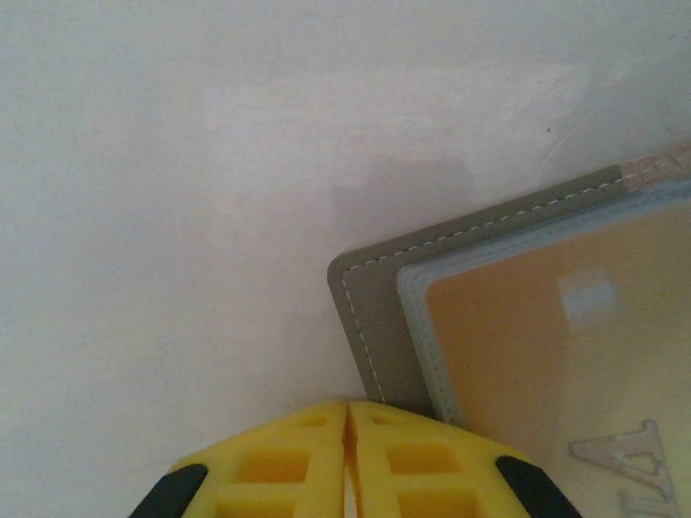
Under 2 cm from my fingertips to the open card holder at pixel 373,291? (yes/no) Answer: No.
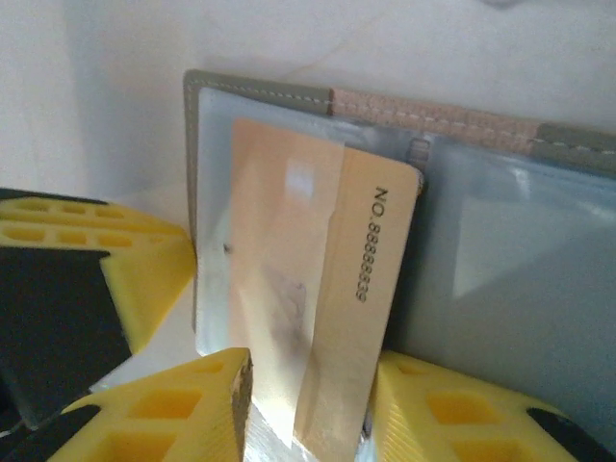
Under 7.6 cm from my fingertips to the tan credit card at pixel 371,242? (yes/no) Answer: Yes.
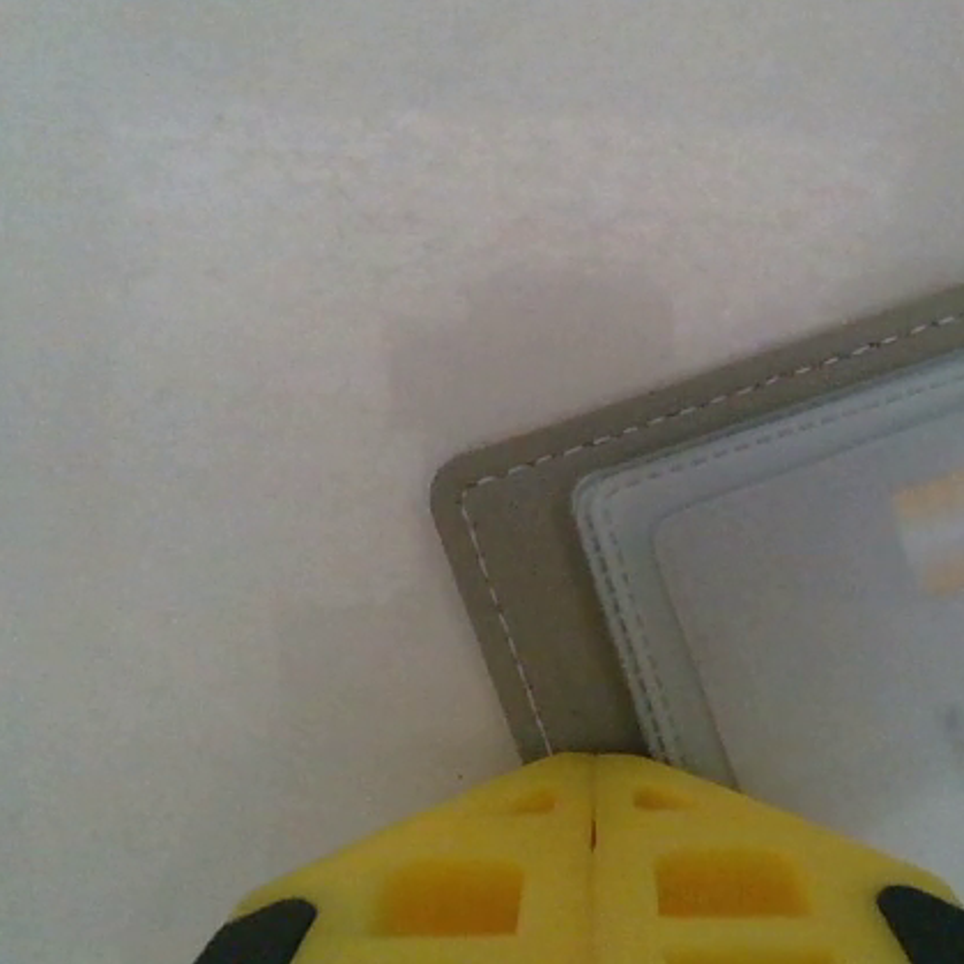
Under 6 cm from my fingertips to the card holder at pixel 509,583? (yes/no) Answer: Yes.
